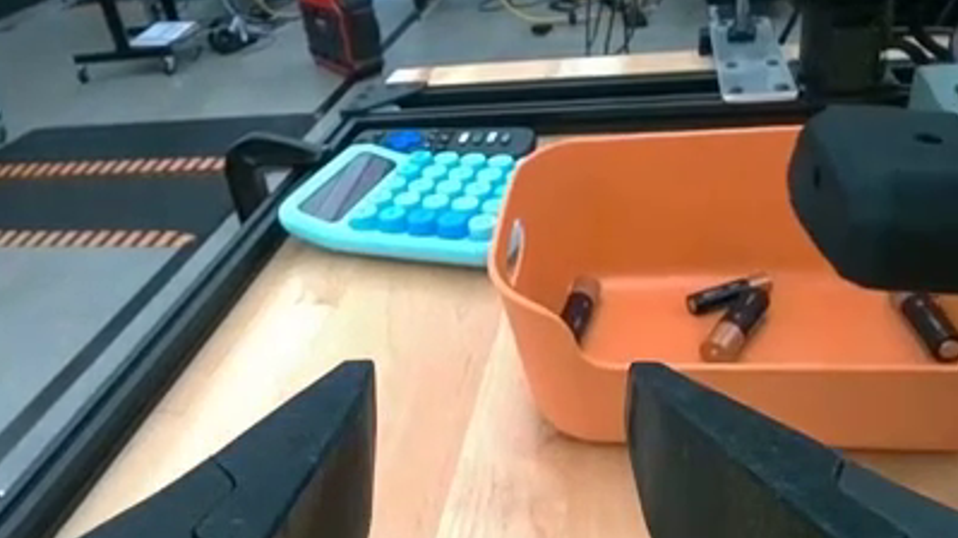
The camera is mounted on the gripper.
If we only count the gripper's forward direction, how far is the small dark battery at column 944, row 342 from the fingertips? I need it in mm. 198 mm
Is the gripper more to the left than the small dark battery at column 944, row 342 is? Yes
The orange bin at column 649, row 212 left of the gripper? No
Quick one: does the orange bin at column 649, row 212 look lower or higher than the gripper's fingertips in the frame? Higher
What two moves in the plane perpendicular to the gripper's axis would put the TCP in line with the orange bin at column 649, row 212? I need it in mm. Right by 90 mm and down by 57 mm
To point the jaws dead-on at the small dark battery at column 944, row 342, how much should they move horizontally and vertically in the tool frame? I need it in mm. Right by 200 mm and down by 90 mm
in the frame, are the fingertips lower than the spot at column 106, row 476 No
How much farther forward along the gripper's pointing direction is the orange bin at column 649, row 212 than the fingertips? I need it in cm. 27.6 cm
